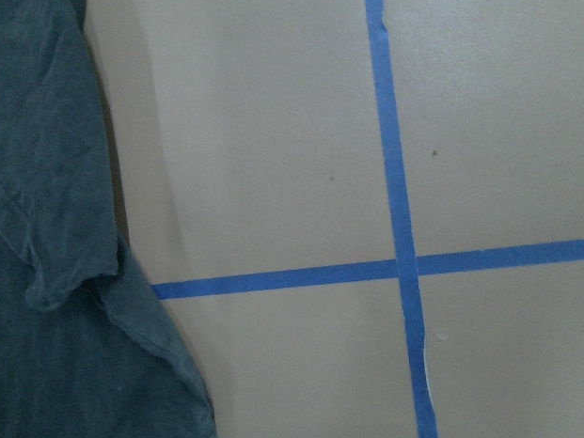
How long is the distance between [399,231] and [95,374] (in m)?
0.20

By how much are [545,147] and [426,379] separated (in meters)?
0.13

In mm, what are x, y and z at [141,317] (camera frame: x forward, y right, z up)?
(245, -85, -55)

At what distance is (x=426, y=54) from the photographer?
0.752 feet

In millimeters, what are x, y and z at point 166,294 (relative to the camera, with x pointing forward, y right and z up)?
(258, -74, -45)

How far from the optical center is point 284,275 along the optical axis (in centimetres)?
24.1

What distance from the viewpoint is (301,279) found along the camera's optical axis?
23.9 cm

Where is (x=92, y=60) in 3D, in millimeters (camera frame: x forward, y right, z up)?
(280, -129, 102)

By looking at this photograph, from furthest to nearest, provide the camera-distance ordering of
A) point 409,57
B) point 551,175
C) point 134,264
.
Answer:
point 134,264 → point 409,57 → point 551,175

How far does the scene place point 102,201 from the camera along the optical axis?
245 millimetres

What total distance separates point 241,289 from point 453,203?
12.4cm

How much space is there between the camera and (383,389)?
22.5cm

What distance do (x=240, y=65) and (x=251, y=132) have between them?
4.1 centimetres

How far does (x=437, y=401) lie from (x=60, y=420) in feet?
0.73

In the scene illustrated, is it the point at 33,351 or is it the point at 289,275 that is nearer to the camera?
the point at 289,275

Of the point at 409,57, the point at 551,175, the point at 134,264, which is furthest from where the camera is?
the point at 134,264

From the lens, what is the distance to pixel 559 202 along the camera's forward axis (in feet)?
0.69

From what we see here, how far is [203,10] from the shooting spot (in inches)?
10.35

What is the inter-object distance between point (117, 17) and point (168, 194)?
0.12m

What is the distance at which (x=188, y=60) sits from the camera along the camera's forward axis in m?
0.26

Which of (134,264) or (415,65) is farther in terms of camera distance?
(134,264)

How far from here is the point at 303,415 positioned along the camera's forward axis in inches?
9.25
